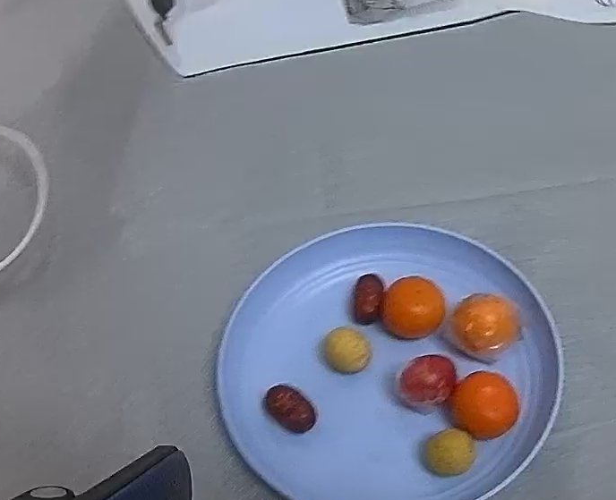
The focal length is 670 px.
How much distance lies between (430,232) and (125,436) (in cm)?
22.3

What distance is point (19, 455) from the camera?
0.295 m

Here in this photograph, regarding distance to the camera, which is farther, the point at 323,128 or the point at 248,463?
the point at 323,128

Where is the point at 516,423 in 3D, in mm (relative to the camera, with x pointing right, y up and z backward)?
(113, -95, -344)

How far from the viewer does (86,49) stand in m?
0.465

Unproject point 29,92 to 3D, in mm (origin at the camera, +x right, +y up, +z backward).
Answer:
(-186, 104, -404)

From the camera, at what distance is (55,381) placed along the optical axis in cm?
33.9

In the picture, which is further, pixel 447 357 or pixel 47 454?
pixel 447 357

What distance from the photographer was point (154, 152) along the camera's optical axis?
0.512 metres

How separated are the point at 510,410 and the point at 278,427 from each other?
0.130m

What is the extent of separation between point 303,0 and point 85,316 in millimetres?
398

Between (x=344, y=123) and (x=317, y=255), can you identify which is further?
(x=344, y=123)

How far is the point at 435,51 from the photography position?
22.45 inches

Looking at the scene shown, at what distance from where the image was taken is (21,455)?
29.5 centimetres

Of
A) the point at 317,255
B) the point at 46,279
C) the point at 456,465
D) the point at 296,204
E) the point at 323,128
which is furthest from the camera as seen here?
the point at 323,128

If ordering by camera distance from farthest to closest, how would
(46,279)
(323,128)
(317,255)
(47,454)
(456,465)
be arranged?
(323,128) → (317,255) → (46,279) → (456,465) → (47,454)

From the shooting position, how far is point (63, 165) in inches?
16.25

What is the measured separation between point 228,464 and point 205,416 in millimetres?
32

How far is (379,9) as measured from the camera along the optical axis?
0.614m

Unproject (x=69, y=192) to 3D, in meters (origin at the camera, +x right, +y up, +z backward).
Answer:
(-0.155, 0.038, -0.411)

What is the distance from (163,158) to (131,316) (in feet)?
0.503

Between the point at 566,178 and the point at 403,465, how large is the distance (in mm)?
248

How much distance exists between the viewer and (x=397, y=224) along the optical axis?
0.424 meters
